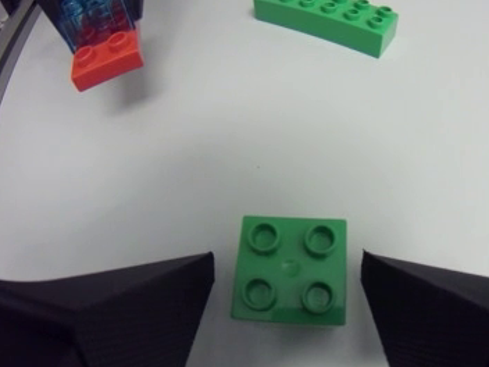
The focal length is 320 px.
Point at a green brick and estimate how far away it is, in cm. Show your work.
Location: (291, 284)
Opposite edges: (237, 268), (345, 273)
Span in pixels = sqrt((345 - 237)^2 + (273 - 268)^2) = 108 px
Actual span: about 3.1 cm
Depth = focal length * actual span / span in pixels = 320 * 3.1 / 108 = 9.2 cm
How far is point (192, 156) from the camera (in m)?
0.153
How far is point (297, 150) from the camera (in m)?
0.151
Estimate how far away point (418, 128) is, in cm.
15.5
